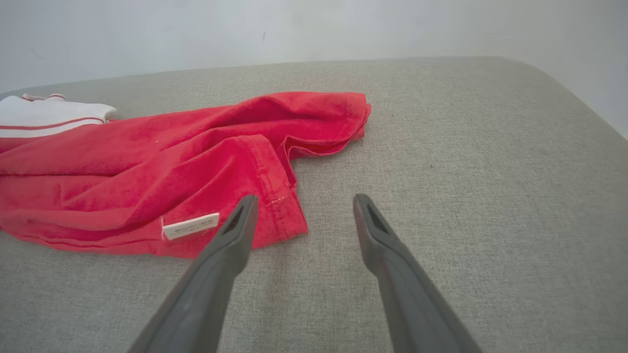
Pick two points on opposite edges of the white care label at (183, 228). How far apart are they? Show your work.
Real size ≈ 2.9 cm
Edge pixels: (164, 233), (219, 219)
Size in pixels = √((219 - 164)² + (233 - 219)²) = 57 px
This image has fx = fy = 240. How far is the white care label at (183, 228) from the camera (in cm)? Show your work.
Distance = focal length · real size / size in pixels = 240 · 2.9 / 57 = 12.2 cm
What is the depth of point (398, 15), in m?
0.43
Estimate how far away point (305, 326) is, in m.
0.13
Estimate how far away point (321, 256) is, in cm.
15.5
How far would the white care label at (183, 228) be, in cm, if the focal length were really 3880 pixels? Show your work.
Distance = focal length · real size / size in pixels = 3880 · 2.9 / 57 = 197.4 cm
